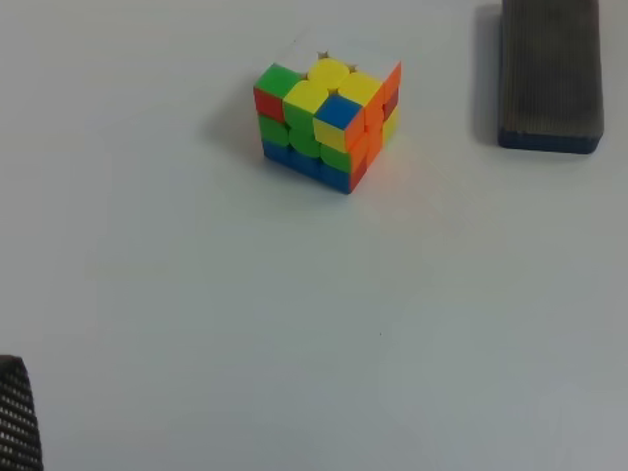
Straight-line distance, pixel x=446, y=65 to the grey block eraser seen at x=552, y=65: 51 millimeters.
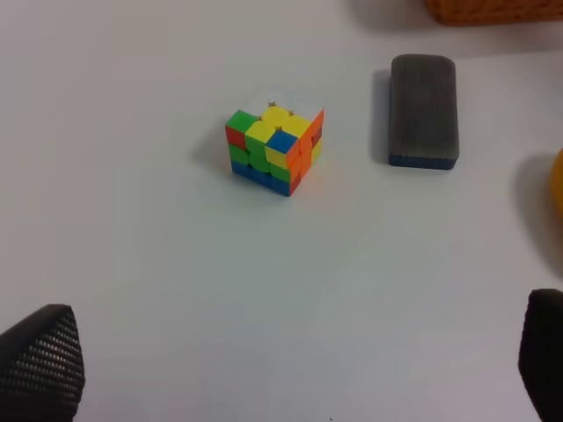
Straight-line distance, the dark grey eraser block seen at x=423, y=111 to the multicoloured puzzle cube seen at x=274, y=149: 105 millimeters.
